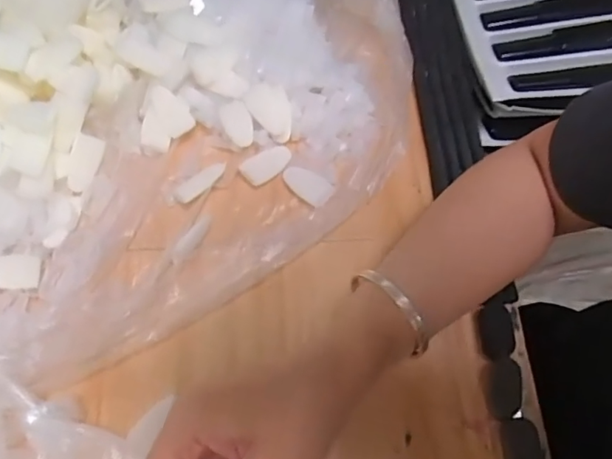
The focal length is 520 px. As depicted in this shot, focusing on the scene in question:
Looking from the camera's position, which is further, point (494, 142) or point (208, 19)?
point (494, 142)

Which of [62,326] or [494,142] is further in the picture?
[494,142]

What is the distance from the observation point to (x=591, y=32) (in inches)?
20.90

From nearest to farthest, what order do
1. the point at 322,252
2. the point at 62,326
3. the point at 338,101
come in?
the point at 62,326 → the point at 322,252 → the point at 338,101

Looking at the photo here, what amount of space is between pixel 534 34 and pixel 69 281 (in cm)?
49.6

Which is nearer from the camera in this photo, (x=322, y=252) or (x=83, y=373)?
(x=83, y=373)

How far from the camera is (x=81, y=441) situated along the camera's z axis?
1.031 feet

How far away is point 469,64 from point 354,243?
0.713 ft

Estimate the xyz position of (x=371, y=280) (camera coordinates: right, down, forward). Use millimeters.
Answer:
(37, 28, 289)

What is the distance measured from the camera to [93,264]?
1.250ft

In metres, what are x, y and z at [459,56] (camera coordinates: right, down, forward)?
(0.142, -0.161, 0.480)

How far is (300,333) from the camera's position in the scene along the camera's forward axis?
0.39 metres

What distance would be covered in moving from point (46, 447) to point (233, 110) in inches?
10.95

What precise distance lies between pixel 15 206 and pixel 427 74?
0.36 metres

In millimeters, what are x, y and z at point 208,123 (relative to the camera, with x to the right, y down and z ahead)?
(-83, -91, 443)

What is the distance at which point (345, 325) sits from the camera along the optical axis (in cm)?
26.3

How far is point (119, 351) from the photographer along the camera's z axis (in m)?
0.37

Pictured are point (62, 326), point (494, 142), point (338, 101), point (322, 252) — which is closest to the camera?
point (62, 326)

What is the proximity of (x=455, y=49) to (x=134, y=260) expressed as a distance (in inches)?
13.46

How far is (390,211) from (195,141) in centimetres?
17.5

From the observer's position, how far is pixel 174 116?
0.43m

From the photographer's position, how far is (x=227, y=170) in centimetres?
43.4

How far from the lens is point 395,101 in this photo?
1.440 feet
